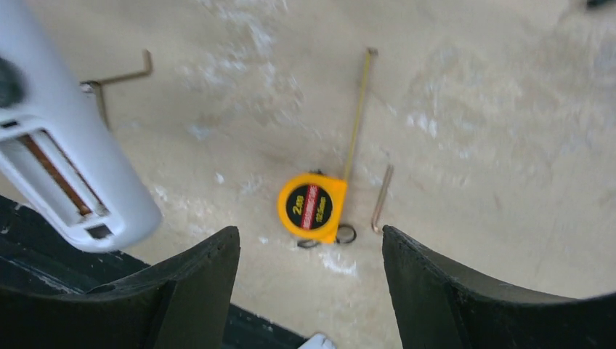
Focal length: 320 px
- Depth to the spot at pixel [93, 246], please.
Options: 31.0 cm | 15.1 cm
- 15.1 cm
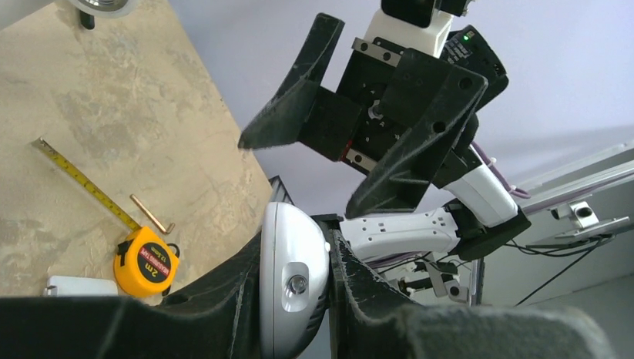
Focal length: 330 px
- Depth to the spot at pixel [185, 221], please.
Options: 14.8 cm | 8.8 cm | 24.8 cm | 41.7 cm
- 41.7 cm
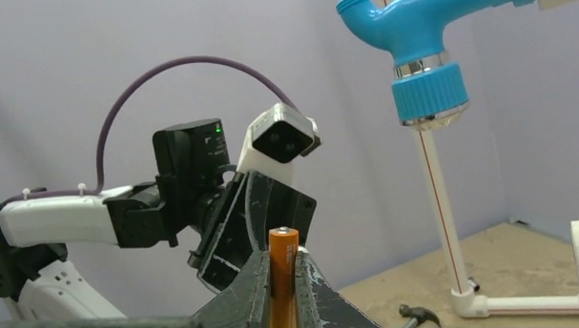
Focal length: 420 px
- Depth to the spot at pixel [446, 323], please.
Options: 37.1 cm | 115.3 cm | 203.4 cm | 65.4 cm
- 65.4 cm
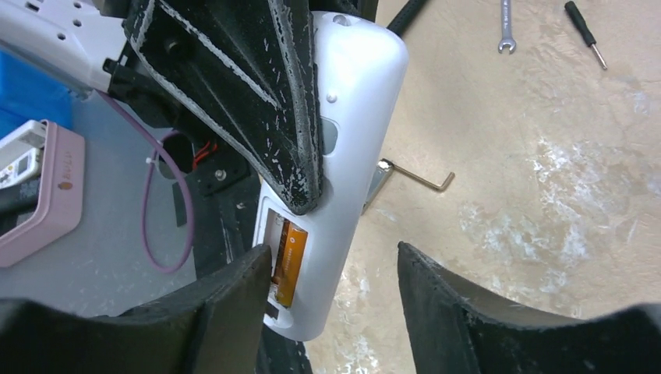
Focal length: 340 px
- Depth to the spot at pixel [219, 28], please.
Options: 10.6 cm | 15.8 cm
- 10.6 cm
